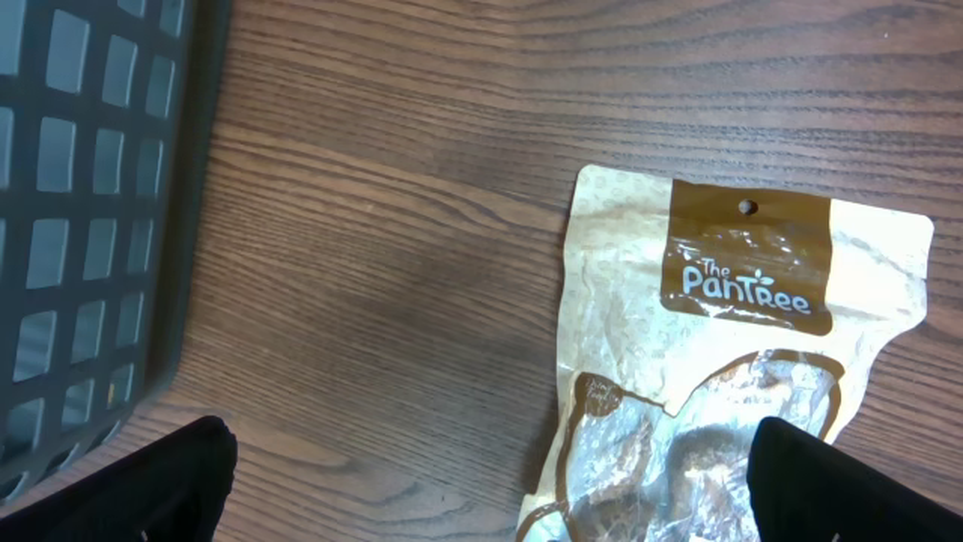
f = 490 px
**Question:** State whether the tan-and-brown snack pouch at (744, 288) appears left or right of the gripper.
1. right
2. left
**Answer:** 1

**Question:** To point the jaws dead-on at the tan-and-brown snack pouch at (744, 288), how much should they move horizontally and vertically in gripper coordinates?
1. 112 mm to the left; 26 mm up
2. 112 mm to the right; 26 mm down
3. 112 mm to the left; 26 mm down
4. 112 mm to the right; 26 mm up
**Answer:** 2

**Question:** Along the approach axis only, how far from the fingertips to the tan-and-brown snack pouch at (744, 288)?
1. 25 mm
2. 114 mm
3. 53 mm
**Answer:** 2

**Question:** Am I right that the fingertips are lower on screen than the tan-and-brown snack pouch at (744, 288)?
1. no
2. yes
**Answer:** 2

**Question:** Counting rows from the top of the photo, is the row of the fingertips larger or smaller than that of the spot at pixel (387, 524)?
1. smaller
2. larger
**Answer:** 1

